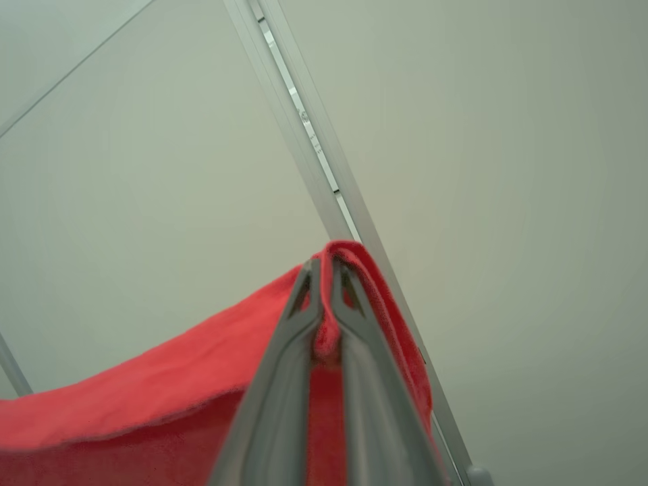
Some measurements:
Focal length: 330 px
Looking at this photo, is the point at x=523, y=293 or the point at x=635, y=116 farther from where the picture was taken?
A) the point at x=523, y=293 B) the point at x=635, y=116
A)

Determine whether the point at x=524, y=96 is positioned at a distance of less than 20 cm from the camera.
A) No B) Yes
A)

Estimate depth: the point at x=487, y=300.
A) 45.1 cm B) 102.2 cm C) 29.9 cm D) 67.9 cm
A)

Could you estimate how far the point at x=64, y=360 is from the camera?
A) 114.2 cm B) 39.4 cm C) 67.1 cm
C)

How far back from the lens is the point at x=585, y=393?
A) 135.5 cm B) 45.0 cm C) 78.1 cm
B)

